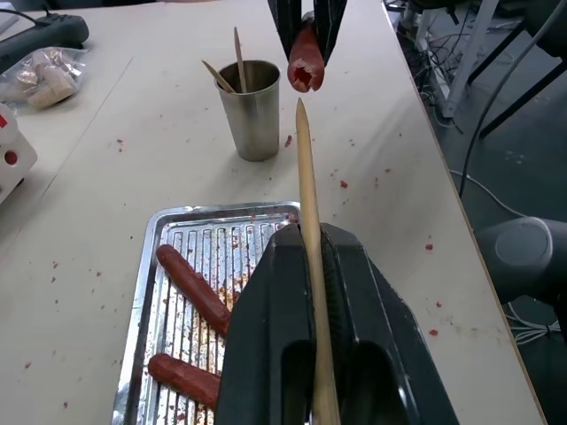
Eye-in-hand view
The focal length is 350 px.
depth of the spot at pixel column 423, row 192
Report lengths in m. About 0.306 m
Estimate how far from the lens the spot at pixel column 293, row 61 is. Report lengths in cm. About 14.4 cm
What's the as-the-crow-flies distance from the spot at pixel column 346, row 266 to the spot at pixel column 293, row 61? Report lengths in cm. About 10.5 cm
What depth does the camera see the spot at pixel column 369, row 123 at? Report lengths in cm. About 38.0 cm
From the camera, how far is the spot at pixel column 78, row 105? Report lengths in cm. About 46.3 cm
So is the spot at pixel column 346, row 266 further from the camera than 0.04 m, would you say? Yep
